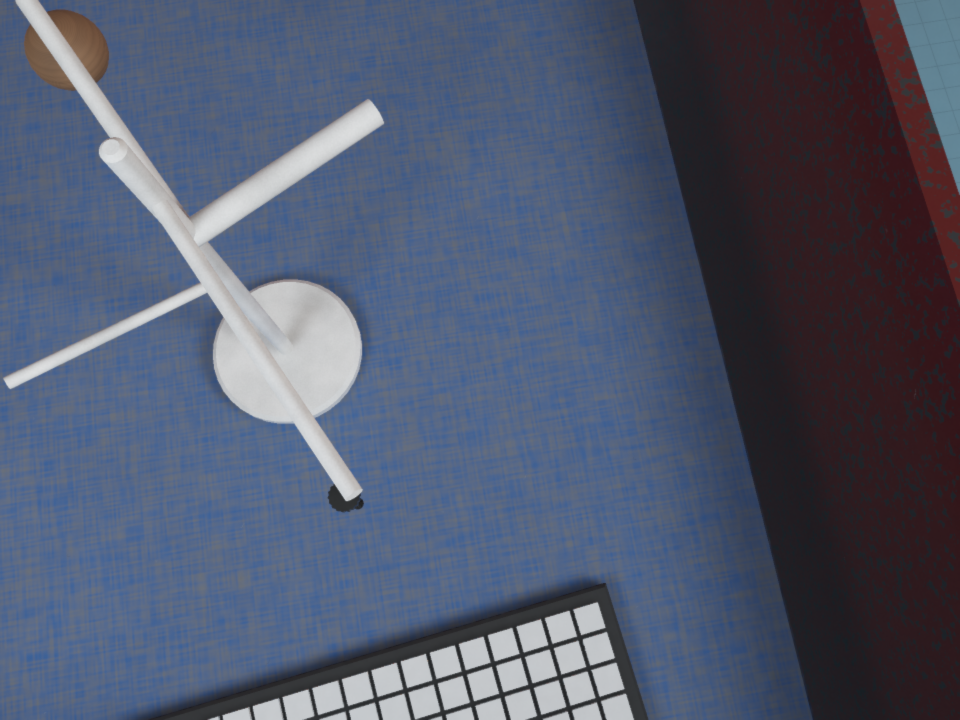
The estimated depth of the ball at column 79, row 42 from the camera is 42.1 cm.
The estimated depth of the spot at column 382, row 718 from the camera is 51.8 cm.
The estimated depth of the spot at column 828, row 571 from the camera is 67.3 cm.
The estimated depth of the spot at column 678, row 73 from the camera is 83.4 cm.
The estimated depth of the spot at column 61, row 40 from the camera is 40.1 cm.
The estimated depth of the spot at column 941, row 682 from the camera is 52.9 cm.
